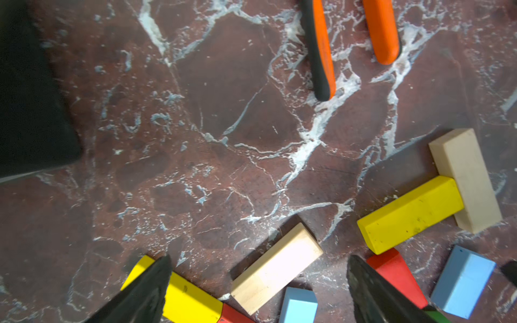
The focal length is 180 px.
Could you tell me how long the joined yellow bar at (433, 201) is in the real world? (in cm) Answer in JSON.
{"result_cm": 9.4}
